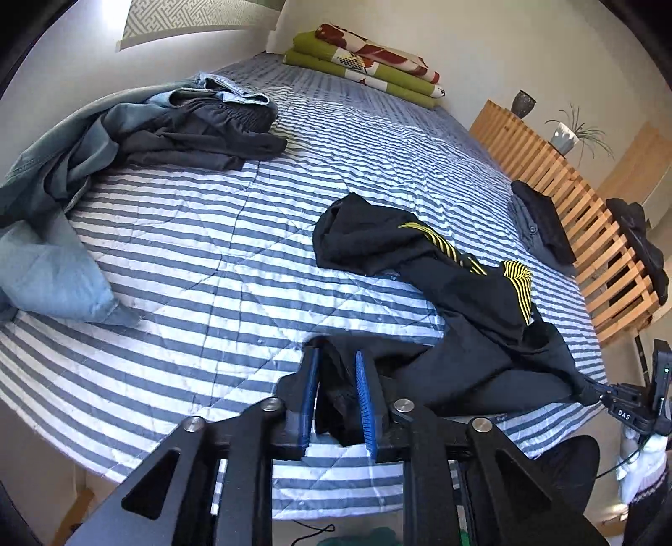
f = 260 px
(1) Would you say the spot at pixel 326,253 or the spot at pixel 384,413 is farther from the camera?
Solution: The spot at pixel 326,253.
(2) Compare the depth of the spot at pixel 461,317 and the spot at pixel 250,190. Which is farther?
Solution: The spot at pixel 250,190.
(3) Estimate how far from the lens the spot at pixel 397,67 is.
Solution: Around 109.8 cm.
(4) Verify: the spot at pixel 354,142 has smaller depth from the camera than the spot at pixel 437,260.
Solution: No.
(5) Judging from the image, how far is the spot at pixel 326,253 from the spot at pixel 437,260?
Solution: Around 12.9 cm.
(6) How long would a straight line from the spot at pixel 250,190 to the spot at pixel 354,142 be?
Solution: Around 31.9 cm.
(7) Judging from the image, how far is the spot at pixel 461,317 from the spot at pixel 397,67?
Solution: Around 153.7 cm.
